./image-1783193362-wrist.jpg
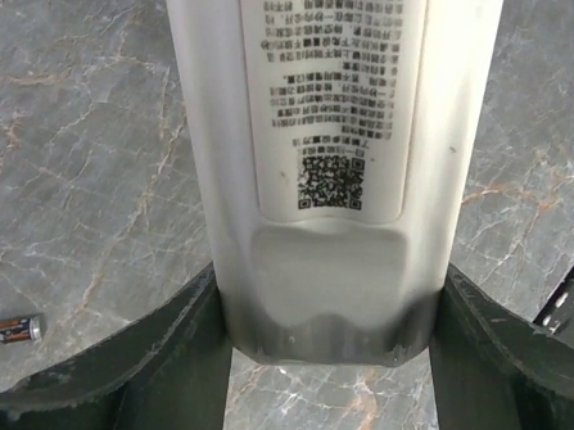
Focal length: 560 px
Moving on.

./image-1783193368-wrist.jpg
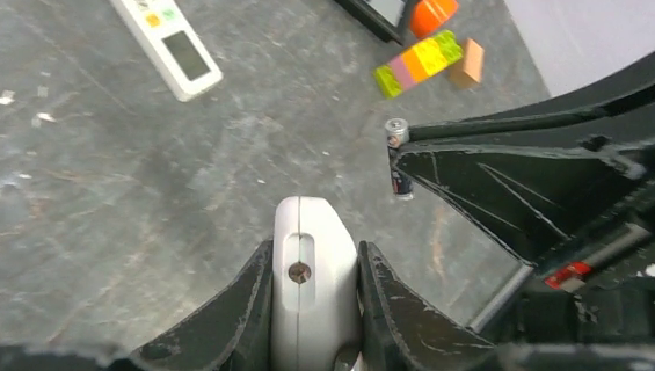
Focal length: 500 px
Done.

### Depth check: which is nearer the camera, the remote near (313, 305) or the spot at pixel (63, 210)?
remote near (313, 305)

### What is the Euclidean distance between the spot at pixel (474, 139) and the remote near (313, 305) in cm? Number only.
12.5

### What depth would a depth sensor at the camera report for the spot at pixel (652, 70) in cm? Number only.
19.3

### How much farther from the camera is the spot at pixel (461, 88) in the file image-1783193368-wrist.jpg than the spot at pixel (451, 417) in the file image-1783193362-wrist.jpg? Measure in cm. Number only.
46.3

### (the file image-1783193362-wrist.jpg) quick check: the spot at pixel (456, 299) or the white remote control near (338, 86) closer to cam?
white remote control near (338, 86)

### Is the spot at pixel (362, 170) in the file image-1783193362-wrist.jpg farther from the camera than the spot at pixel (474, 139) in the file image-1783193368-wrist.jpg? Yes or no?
no

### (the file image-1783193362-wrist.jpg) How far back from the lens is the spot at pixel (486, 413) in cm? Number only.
8.9

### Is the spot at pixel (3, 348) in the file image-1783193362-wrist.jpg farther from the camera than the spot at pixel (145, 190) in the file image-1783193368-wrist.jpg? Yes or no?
no

